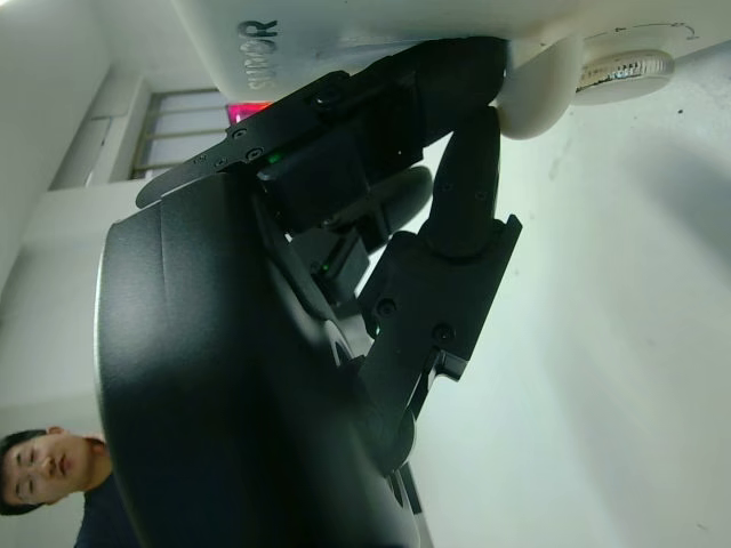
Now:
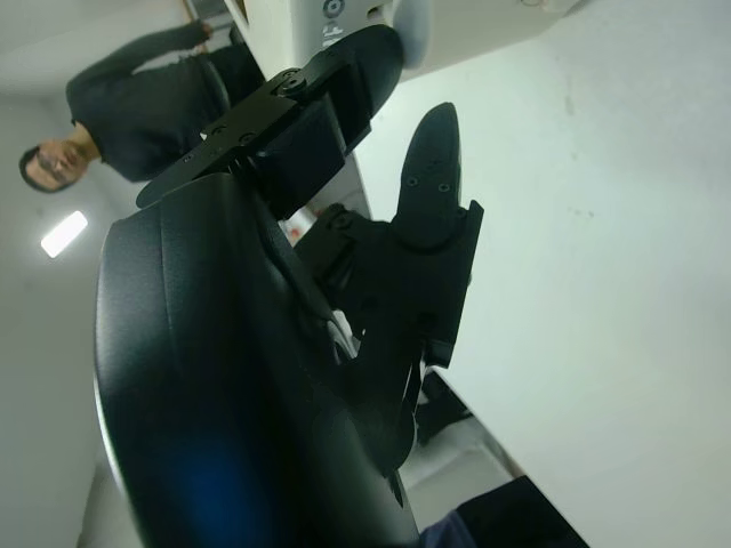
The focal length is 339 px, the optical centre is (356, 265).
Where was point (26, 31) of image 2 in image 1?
out of view
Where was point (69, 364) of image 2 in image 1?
out of view
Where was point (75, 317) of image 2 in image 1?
out of view
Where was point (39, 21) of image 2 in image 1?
out of view
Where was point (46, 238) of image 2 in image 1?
out of view
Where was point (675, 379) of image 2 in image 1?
[470, 470]
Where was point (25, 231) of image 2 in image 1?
out of view
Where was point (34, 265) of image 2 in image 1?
out of view
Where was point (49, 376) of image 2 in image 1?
out of view
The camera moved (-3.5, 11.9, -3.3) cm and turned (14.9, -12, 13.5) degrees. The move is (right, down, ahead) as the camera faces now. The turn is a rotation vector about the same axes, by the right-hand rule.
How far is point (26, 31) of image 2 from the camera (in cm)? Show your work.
Match in image 1: out of view, so can't triangulate
Depth by eye ≈ 223.1 cm
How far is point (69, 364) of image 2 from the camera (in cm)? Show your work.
Match in image 1: out of view, so can't triangulate
Depth by eye ≈ 234.2 cm
